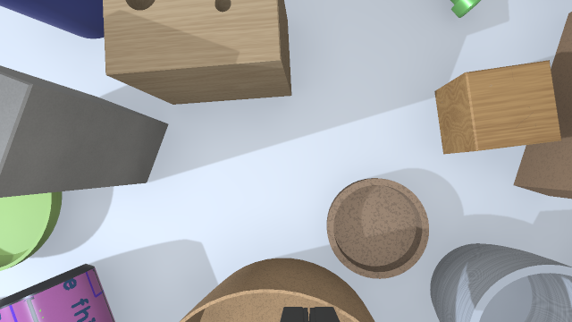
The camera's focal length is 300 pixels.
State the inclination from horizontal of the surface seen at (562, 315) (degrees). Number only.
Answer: 84
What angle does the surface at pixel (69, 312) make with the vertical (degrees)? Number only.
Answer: 34
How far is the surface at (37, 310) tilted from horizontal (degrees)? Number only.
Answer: 28
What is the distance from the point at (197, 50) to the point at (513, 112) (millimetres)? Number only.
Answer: 163
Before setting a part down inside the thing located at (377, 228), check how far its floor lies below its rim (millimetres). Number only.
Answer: 10
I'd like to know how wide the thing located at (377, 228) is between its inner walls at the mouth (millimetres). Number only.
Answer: 55
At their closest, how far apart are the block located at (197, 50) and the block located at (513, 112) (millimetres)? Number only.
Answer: 95
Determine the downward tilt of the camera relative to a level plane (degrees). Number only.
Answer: 85
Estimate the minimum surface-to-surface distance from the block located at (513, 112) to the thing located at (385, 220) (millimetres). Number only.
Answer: 34
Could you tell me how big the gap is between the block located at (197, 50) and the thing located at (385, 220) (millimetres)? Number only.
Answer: 72
